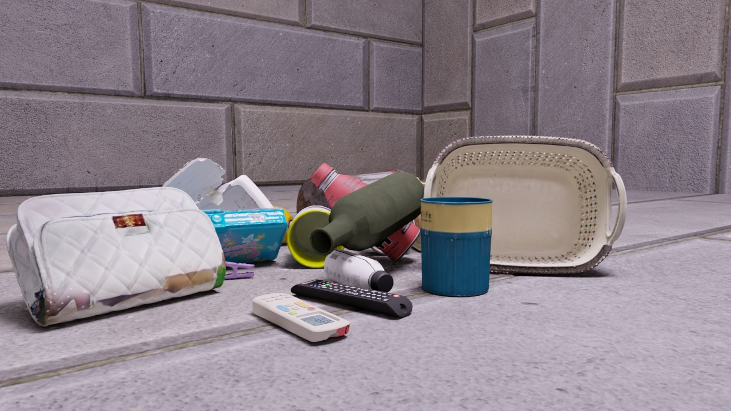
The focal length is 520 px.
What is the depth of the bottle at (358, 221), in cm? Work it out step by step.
Endpoints: (311, 233), (419, 232)
True size ≈ 16.0 cm
Size in pixels = √((419 − 311)² + (233 − 232)²) = 108 px
Depth = focal length × true size ÷ size in pixels = 520 × 16.0 ÷ 108 = 77.0 cm
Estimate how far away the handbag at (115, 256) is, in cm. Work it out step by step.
Endpoints: (13, 270), (214, 226)
True size ≈ 21.9 cm
Size in pixels = √((214 − 13)² + (270 − 226)²) = 206 px
Depth = focal length × true size ÷ size in pixels = 520 × 21.9 ÷ 206 = 55.3 cm
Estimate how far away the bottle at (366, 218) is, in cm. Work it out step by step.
Endpoints: (310, 244), (423, 192)
True size ≈ 15.5 cm
Size in pixels = √((423 − 310)² + (244 − 192)²) = 124 px
Depth = focal length × true size ÷ size in pixels = 520 × 15.5 ÷ 124 = 65.0 cm
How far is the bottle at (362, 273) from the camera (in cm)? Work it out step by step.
Endpoints: (324, 262), (393, 281)
True size ≈ 8.3 cm
Size in pixels = √((393 − 324)² + (281 − 262)²) = 72 px
Depth = focal length × true size ÷ size in pixels = 520 × 8.3 ÷ 72 = 59.9 cm
